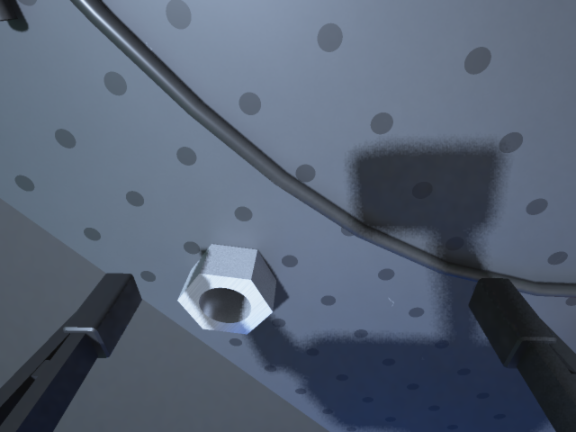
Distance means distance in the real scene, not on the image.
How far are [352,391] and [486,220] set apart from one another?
12.7cm

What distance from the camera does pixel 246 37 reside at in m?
0.084

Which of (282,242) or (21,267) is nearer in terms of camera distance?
(282,242)

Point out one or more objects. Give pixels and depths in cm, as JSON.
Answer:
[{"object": "nut", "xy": [226, 302], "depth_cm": 13.5}]

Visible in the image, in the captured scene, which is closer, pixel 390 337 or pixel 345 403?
pixel 390 337

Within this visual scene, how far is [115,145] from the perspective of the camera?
0.104m

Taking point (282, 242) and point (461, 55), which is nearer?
point (461, 55)

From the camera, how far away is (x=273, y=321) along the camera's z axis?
0.496 feet

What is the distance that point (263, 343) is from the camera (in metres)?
0.161

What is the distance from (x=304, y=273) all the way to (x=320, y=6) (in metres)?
0.093

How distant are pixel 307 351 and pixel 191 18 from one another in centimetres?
15.1

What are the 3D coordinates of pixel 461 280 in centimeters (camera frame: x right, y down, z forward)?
(7.2, 2.7, 12.9)

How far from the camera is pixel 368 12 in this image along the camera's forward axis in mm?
80

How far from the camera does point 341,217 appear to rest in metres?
0.109

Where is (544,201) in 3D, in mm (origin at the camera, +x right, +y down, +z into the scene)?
(88, -5, 107)

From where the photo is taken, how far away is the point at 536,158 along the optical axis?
0.099 metres

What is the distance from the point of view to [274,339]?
159 mm
